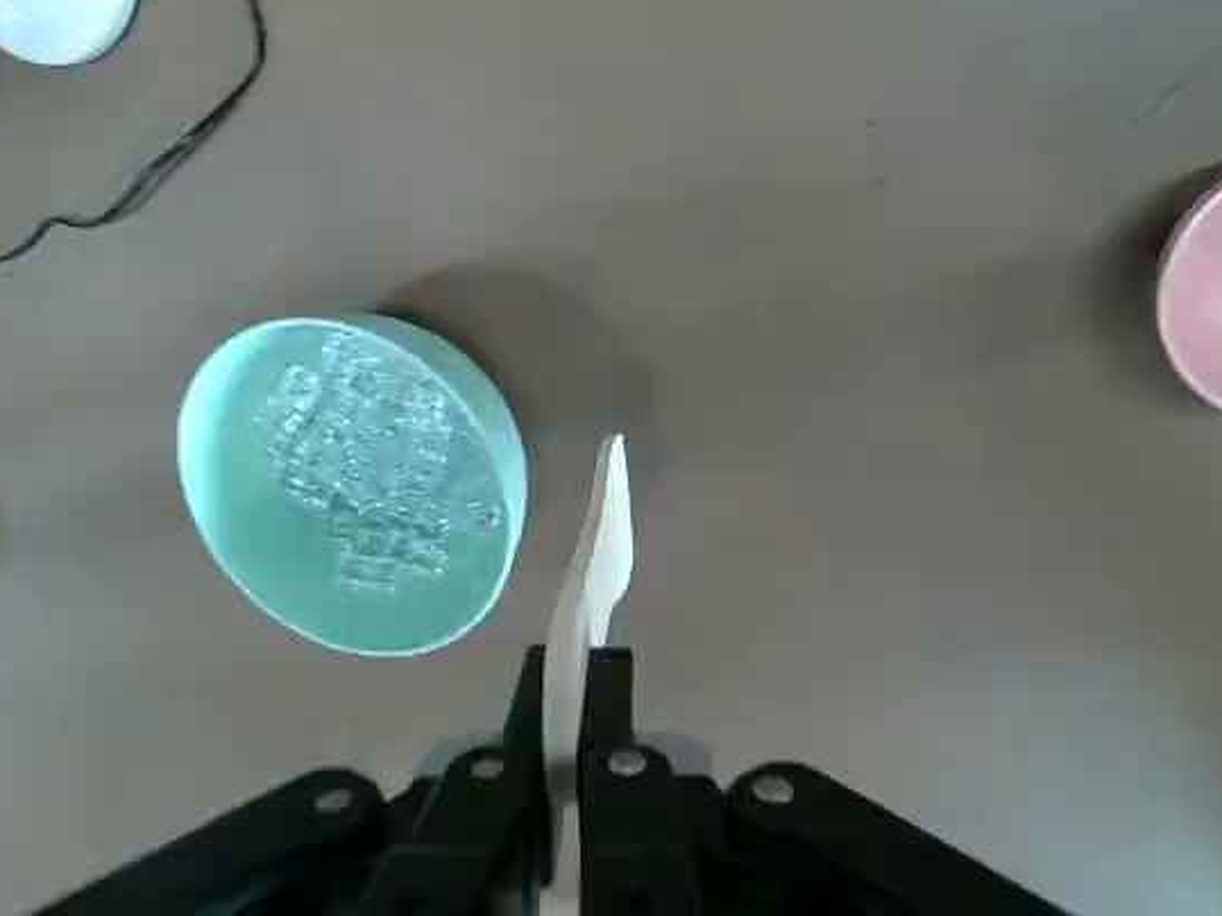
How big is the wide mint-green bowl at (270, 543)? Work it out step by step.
Physical size ≈ 19.4 cm
Opposite edges: (184, 486), (527, 486)
Size in the image = 527 − 184 = 343 px
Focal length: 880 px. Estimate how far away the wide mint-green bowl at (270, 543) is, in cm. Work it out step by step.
Distance from the camera = focal length × physical size / size in the image = 880 × 19.4 / 343 = 49.8 cm
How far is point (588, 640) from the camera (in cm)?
15.3
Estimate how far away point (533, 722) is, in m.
0.124
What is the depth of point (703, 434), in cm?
50.5
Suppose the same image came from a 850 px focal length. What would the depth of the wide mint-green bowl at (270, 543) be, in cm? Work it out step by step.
Distance from the camera = focal length × physical size / size in the image = 850 × 19.4 / 343 = 48.1 cm
